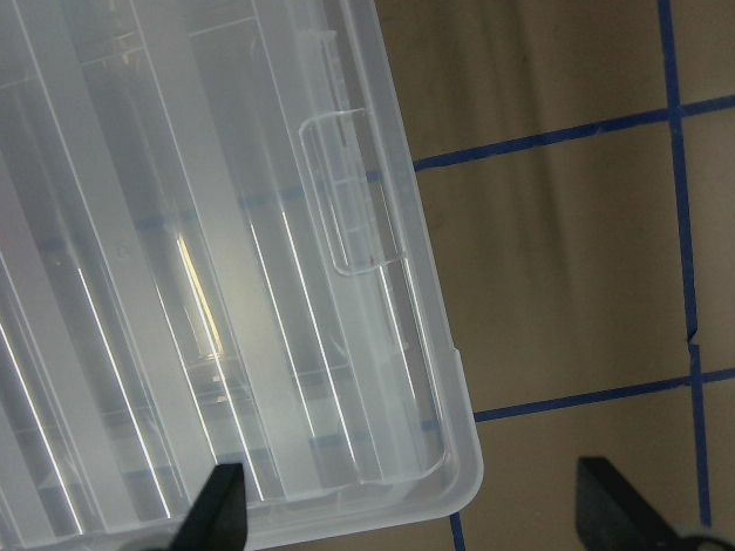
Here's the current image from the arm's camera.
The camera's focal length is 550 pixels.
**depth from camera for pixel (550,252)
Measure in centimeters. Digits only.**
47.4

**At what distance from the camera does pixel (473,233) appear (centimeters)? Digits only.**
47.2

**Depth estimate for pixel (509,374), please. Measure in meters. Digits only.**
0.499

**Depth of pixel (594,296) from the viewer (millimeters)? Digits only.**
481

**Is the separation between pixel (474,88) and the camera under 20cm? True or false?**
false

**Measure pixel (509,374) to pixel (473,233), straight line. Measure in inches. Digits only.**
5.3

